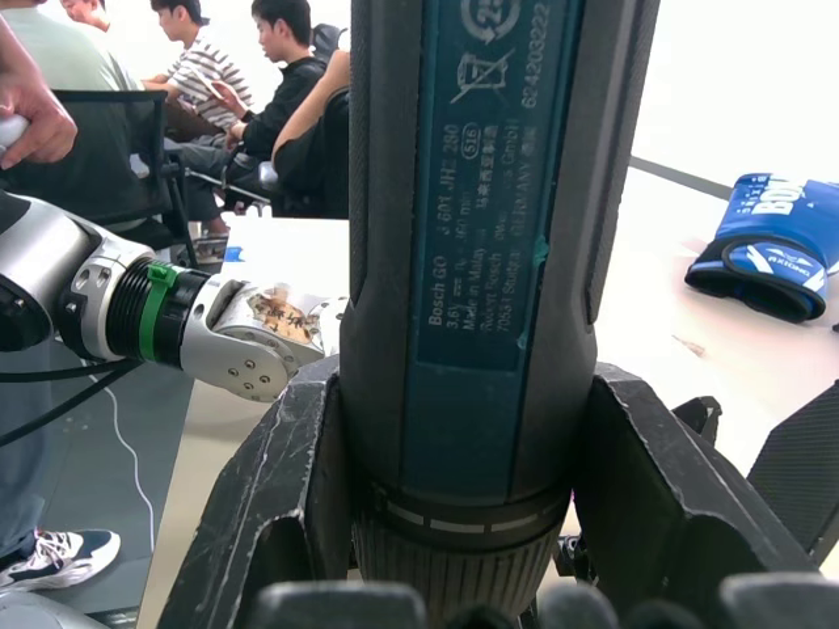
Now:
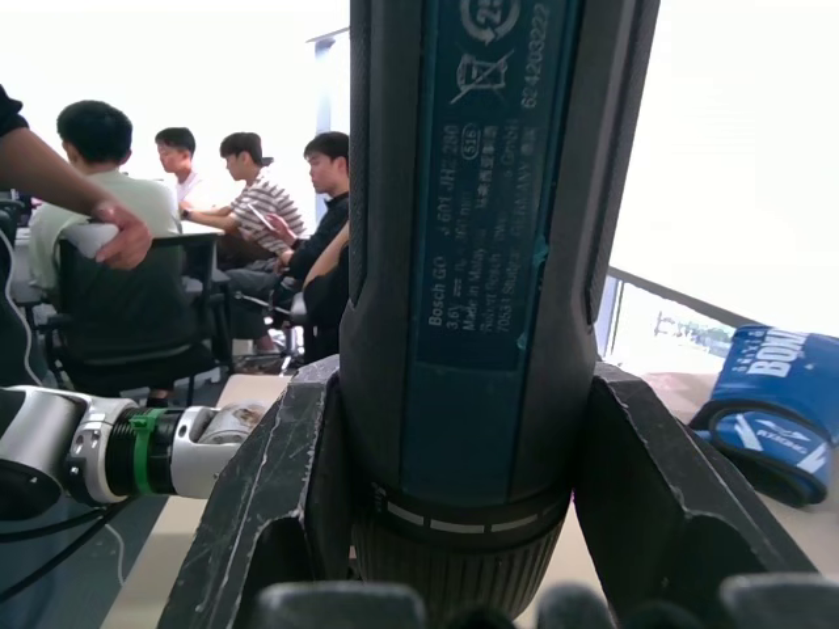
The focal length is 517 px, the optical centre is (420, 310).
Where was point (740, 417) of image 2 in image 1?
[750, 247]
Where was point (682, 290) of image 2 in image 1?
[662, 159]
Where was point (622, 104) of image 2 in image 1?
on the gripper
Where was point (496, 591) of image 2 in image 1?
on the gripper
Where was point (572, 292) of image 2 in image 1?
on the gripper
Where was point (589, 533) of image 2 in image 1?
on the gripper
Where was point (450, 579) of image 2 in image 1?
on the gripper
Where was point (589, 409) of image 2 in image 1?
on the gripper
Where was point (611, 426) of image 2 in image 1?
on the gripper
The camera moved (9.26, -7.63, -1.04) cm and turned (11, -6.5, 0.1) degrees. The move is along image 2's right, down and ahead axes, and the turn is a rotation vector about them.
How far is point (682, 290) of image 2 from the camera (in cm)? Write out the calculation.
Match in image 1: (662, 159)
Lens distortion: small
Without the rotation = (662, 159) rotated by (-11, 6.5, -0.1) degrees = (727, 256)
Disparity in x = 727 − 682 = 45 px
Pixels from centre = 727 − 420 = 307 px
Depth = (focal length × move right − pixels from centre × move ahead) / disparity = (517 × 9.26 − 307 × (-1.04)) / 45 = (4787.42 − (-319.28)) / 45 = 5106.7 / 45 = 113.5 cm
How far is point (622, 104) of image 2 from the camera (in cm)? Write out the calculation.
Match in image 1: it moves with the camera, so can't triangulate
Estimated depth ≈ 5.9 cm
